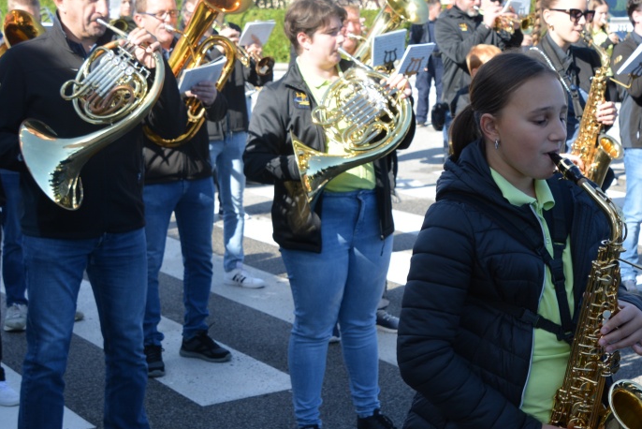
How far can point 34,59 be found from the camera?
165 inches

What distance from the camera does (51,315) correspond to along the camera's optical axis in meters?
4.23

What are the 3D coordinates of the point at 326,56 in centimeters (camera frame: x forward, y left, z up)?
(479, -2, 71)

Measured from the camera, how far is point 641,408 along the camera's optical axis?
8.68ft

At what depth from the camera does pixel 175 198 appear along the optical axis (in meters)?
6.09

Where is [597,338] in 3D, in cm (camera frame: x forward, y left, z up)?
(263, -69, -31)

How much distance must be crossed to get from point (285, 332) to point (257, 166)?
85.1 inches

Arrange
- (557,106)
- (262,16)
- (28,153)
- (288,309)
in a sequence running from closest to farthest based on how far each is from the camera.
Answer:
(557,106) < (28,153) < (288,309) < (262,16)

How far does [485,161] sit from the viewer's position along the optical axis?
272 cm

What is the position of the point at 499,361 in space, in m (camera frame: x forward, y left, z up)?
(2.66, -0.45, -0.37)

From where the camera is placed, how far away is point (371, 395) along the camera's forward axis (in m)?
4.93

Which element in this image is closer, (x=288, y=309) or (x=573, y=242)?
(x=573, y=242)

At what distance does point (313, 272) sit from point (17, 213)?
2.70 m

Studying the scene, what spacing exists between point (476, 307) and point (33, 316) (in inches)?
85.4

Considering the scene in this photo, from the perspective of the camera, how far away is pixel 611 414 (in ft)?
8.79

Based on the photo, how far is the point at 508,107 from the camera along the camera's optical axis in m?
2.68

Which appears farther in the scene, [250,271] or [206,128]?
[250,271]

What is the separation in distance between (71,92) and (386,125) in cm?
130

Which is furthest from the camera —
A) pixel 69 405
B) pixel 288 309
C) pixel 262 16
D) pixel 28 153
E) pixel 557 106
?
pixel 262 16

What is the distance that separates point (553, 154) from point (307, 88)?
2.27 metres

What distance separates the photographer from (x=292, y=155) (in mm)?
4791

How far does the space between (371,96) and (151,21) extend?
5.92ft

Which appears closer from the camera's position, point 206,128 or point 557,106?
point 557,106
